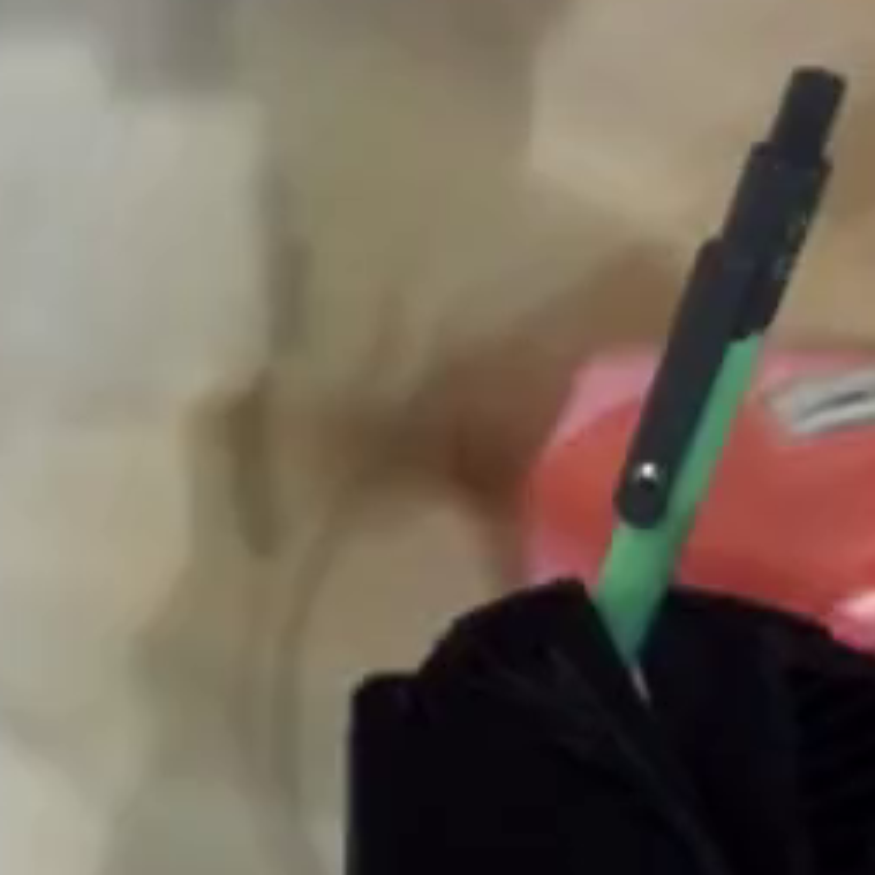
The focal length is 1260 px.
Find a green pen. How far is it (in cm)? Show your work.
Location: (745, 261)
Opposite edges: (669, 344), (753, 376)
Apparent span = √((753 − 669)² + (376 − 344)²) = 90 px
Actual span ≈ 1.3 cm
Distance from the camera = focal length × actual span / apparent span = 1260 × 1.3 / 90 = 18.2 cm
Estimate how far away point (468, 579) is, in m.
0.325
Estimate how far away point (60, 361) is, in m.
0.293
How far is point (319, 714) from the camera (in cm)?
33.0
